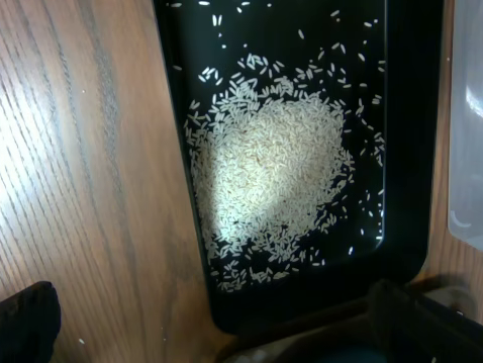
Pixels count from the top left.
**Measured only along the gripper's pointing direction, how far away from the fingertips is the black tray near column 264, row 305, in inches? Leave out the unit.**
5.4

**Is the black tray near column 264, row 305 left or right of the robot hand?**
right

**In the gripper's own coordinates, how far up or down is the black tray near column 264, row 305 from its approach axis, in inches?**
down 5.9

